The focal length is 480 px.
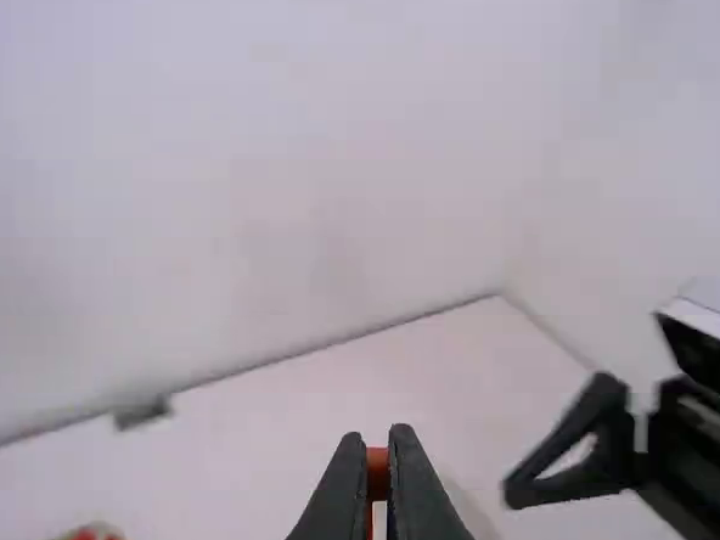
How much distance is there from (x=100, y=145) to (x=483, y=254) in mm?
720

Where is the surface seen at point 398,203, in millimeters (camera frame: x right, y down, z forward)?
(55, -95, 682)

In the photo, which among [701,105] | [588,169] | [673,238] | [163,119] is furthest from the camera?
[588,169]

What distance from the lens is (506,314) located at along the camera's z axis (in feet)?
3.38

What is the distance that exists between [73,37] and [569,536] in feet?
2.47

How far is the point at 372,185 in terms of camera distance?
62.5 centimetres

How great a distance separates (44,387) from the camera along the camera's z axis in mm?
503

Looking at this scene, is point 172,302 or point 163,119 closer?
point 163,119

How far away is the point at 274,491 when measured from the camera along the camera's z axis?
0.54 meters

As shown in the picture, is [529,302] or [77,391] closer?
[77,391]

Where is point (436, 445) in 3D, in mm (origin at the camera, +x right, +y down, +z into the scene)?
(108, 250, 665)

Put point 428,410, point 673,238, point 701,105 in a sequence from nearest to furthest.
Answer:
1. point 428,410
2. point 701,105
3. point 673,238

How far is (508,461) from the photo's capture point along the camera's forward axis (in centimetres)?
68.2

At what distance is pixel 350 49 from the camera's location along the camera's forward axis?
482 millimetres

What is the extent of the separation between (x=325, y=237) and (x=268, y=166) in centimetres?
15.0

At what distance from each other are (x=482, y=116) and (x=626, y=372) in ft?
1.99

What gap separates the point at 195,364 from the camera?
62.5 cm

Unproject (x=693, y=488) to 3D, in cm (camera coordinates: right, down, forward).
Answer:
(15.4, 10.1, 20.9)

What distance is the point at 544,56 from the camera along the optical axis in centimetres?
68.1

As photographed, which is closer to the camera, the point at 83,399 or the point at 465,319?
the point at 83,399

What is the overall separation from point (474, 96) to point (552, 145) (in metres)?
0.29

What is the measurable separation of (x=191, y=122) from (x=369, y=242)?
32.4 cm

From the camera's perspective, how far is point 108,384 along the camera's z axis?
55.5 centimetres
